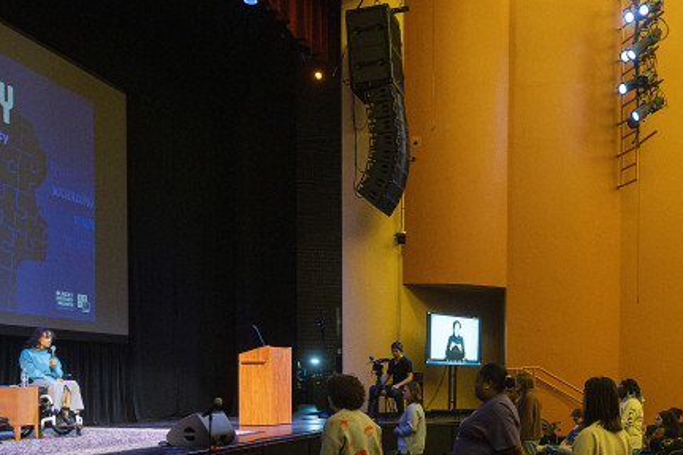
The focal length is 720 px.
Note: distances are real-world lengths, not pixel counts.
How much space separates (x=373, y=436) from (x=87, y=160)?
6.28 meters

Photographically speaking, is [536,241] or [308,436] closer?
[308,436]

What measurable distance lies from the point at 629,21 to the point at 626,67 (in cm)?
67

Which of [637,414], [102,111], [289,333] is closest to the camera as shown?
[637,414]

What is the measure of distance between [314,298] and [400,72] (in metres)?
3.25

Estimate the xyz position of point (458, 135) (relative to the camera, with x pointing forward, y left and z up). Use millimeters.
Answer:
(11873, -1914, 1396)

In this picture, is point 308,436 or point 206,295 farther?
point 206,295

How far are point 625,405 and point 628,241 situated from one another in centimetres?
555

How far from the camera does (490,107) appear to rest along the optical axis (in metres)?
12.0

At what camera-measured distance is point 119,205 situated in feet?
30.7

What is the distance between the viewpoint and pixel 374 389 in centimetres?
925

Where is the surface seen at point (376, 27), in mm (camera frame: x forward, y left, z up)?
(9029, -446, 2273)

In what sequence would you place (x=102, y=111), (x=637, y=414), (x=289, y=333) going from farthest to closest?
(x=289, y=333) → (x=102, y=111) → (x=637, y=414)

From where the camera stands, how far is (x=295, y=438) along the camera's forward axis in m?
6.43

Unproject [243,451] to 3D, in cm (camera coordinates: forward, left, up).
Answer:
(557, 78, -179)

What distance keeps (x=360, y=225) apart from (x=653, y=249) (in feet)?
15.5

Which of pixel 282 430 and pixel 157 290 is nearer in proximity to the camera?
pixel 282 430

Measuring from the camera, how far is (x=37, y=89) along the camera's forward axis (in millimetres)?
8138

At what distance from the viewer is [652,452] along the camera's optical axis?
5866mm

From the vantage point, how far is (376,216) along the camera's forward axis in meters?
11.6

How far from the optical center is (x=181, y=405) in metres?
10.6

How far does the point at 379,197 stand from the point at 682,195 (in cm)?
526

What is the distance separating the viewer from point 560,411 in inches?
424
